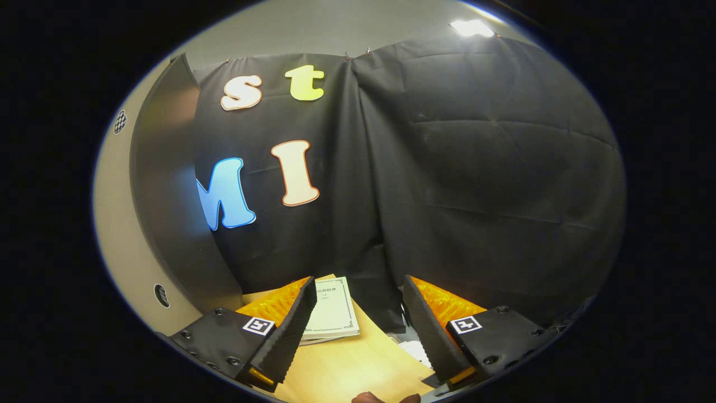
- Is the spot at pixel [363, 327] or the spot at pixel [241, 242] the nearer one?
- The spot at pixel [363, 327]
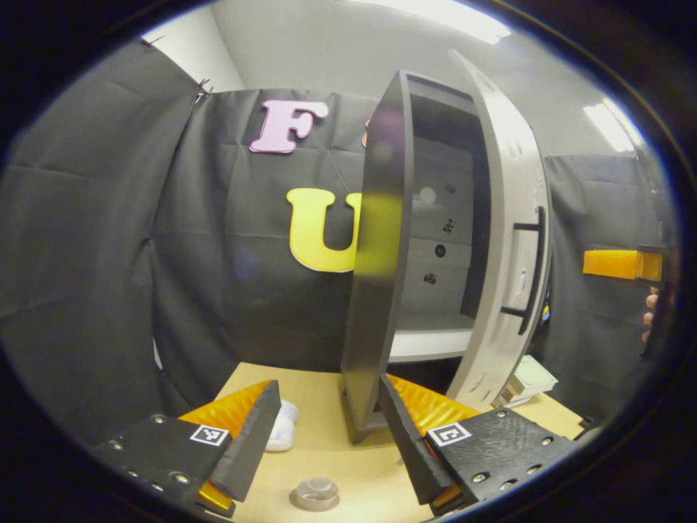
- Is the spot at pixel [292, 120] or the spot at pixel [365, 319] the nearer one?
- The spot at pixel [365, 319]
